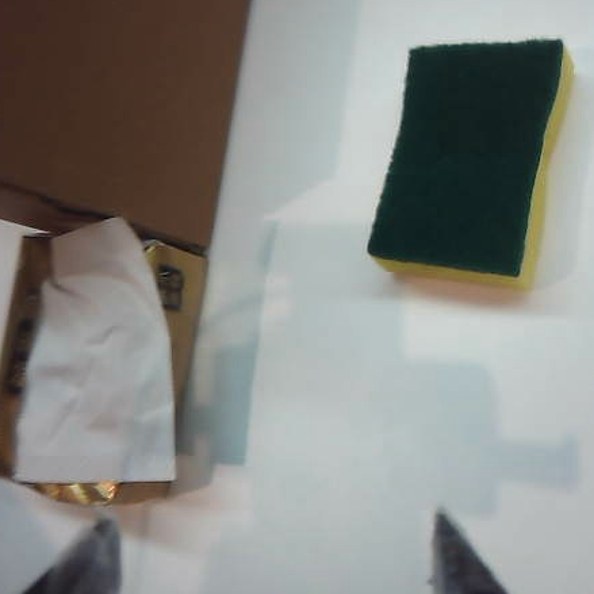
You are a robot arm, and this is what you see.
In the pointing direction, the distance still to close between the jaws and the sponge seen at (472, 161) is 19.3 cm.
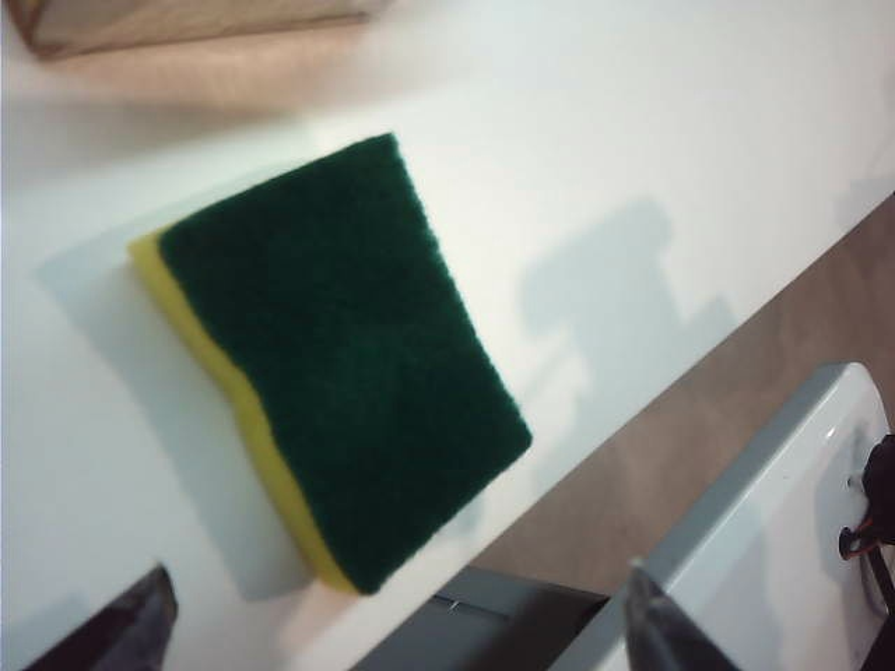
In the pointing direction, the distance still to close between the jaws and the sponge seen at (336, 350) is 7.3 cm.
